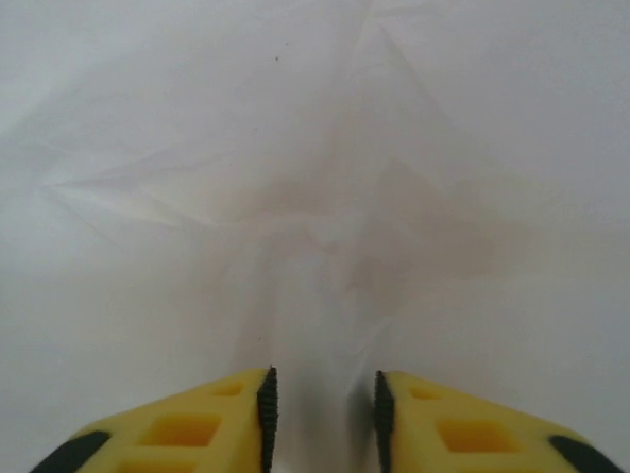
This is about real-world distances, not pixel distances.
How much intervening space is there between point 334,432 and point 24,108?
121 millimetres

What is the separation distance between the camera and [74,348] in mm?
105

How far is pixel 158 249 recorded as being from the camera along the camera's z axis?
10.6cm

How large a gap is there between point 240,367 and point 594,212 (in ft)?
0.289

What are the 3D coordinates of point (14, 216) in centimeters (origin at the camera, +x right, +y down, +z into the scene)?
(-8.2, -0.5, 11.4)

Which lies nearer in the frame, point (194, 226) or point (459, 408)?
point (459, 408)

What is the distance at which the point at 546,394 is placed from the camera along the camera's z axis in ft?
0.299

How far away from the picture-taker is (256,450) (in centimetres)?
7.2

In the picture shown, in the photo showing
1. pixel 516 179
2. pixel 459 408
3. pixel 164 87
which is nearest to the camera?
pixel 459 408

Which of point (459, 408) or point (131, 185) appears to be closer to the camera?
point (459, 408)

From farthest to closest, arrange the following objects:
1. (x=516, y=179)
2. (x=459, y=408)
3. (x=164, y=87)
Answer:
(x=164, y=87) → (x=516, y=179) → (x=459, y=408)

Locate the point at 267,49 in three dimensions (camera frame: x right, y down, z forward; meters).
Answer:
(-0.013, -0.050, 0.111)

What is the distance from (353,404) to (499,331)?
3.7cm

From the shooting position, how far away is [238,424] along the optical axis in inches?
2.59

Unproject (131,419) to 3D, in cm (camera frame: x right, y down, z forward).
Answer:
(-3.0, 3.0, 6.8)

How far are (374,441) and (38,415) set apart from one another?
8.2 centimetres

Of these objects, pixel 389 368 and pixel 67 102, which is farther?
pixel 67 102

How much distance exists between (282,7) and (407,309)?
0.282 feet

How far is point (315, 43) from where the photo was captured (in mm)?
108

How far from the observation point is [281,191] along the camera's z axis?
103 millimetres

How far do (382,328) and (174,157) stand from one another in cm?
6.9

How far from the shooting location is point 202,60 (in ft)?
0.373

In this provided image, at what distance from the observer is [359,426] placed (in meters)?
0.094
